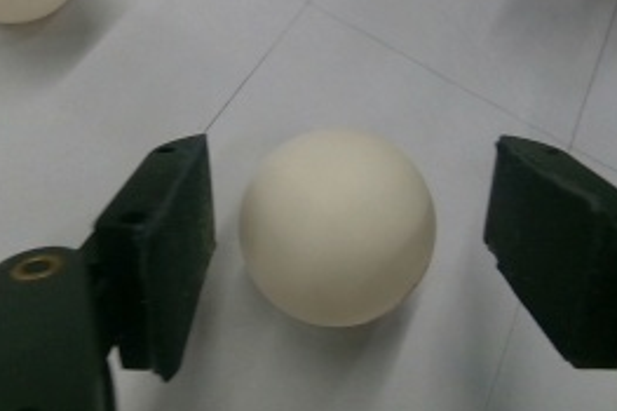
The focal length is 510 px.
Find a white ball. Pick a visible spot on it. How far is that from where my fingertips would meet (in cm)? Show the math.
Where the fingertips would meet: at (340, 196), depth ≈ 10.8 cm
White ball: at (338, 226), depth ≈ 8.8 cm
Ahead = object depth − fingertip depth = 8.8 − 10.8 = -2.0 cm
Right of the fingertips ≈ -0.1 cm
Down from the fingertips ≈ 0.6 cm
Straight-line distance = √(ahead² + right² + down²) = √((-2.0)² + (-0.1)² + 0.6²) = 2.1 cm
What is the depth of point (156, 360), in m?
0.075
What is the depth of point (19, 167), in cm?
11.9
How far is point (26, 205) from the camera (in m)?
0.116
